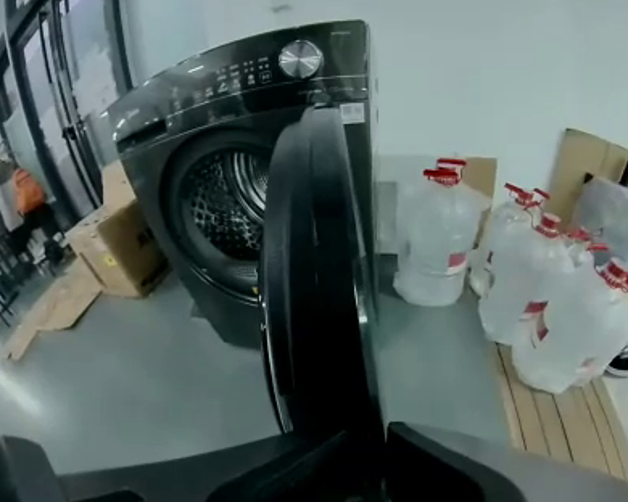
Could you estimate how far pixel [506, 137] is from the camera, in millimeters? About 907mm.
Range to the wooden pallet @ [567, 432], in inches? Its depth is about 14.1in.
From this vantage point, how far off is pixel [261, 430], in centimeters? 61.0cm or so.
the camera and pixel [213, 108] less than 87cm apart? Yes
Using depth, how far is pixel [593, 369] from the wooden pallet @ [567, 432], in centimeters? I'd say 23.3cm.
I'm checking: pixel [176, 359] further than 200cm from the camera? No
